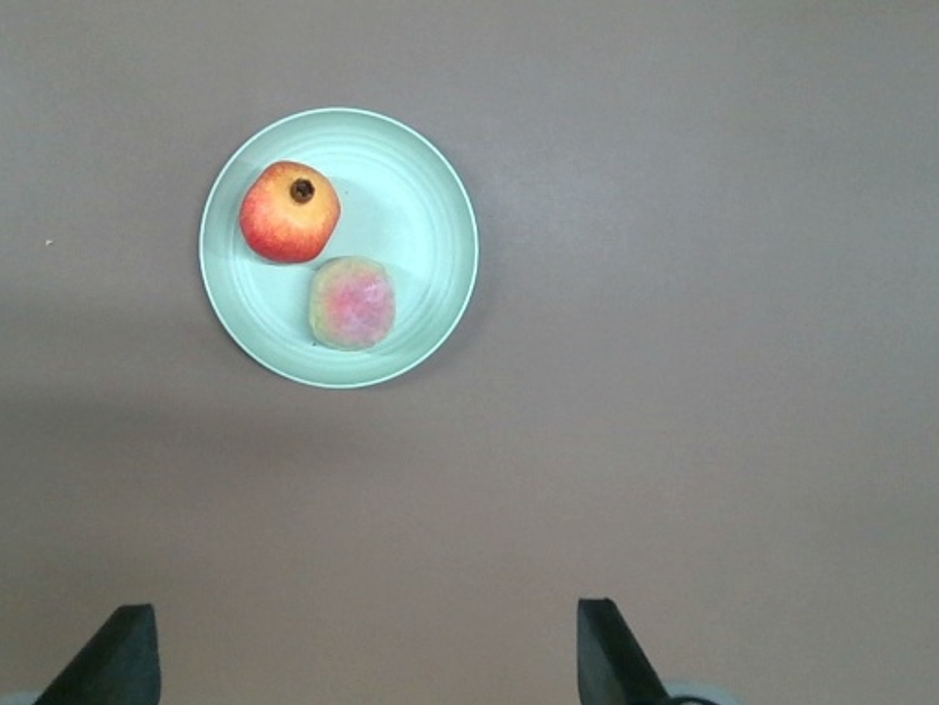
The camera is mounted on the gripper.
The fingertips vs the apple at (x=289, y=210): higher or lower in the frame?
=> Lower
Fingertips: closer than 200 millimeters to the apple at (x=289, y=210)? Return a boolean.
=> False
